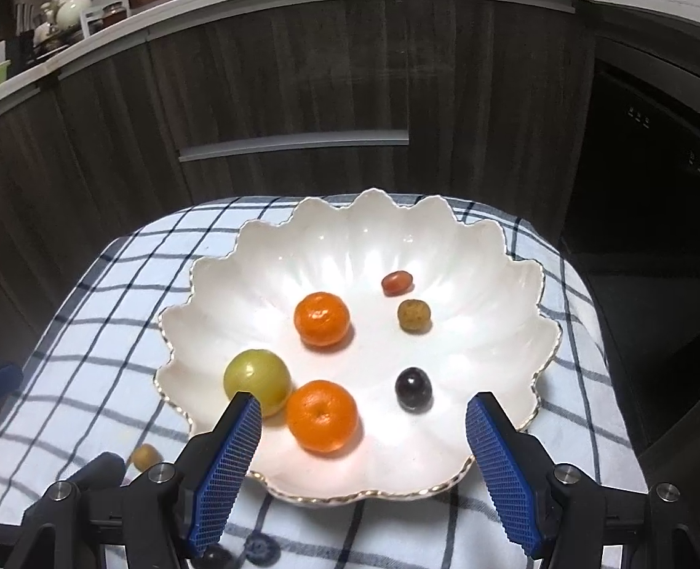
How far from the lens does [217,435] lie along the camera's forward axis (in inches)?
3.60

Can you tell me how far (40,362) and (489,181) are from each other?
93.4 cm

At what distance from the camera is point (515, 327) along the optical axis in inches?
9.94

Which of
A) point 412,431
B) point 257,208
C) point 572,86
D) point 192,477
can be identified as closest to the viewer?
point 192,477

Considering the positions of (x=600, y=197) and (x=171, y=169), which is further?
(x=171, y=169)

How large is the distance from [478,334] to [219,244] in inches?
12.38

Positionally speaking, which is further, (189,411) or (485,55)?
(485,55)

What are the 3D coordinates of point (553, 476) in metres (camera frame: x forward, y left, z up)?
(0.069, -0.046, -0.043)

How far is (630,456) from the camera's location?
0.196 metres

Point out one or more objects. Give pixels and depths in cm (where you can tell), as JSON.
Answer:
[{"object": "green fruit", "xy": [256, 379], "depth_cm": 23.8}, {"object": "small brown fruit", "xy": [143, 456], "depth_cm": 22.8}, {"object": "white scalloped bowl", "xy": [488, 264], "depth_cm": 29.8}, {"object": "dark grape", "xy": [211, 558]}]

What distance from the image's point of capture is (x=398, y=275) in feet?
1.093

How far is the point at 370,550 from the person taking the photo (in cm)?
18.8

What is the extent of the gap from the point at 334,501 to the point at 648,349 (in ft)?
1.955

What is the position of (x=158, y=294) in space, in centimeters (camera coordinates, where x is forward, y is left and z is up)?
(38.3, 21.3, -1.0)

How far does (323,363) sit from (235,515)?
0.135 metres

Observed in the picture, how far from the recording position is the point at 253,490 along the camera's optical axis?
226mm

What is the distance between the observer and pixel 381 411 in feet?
0.841

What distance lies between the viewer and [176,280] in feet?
1.302
